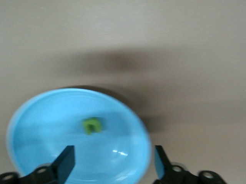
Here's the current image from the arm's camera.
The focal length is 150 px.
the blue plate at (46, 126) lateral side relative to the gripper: Left
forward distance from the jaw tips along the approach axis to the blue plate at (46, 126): 5.4 centimetres
